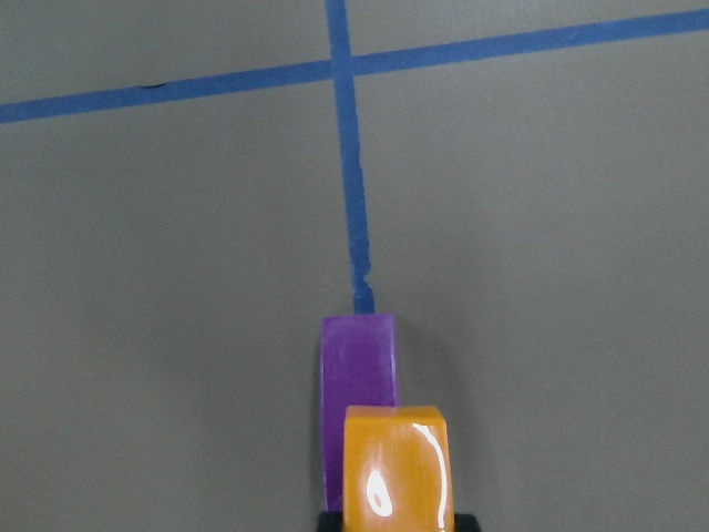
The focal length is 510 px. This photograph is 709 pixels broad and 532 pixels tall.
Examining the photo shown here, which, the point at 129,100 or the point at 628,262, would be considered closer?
the point at 628,262

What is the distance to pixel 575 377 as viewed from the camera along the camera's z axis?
0.227 meters

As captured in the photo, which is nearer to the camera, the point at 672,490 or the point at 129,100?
the point at 672,490

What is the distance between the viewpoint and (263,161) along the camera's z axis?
0.816 ft

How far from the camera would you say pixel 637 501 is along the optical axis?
0.722 ft

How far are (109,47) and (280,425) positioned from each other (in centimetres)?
20.8

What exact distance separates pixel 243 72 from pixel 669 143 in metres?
0.203

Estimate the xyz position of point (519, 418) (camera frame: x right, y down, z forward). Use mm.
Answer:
(72, 68, 228)

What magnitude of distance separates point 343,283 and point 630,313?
129 mm

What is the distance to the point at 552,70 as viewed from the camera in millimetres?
239

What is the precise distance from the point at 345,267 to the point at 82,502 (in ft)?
0.551

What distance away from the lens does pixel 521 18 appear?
0.795ft

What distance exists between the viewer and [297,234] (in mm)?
244

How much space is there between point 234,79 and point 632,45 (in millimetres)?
189

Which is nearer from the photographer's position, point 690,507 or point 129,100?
point 690,507

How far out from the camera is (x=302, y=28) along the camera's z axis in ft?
0.827

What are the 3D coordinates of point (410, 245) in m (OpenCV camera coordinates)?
(0.025, -0.009, 0.239)

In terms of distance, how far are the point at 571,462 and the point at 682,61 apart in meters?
0.189

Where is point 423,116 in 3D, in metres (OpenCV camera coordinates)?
(0.032, -0.070, 0.243)

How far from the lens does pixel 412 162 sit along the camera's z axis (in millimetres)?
242

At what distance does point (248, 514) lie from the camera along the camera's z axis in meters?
0.235
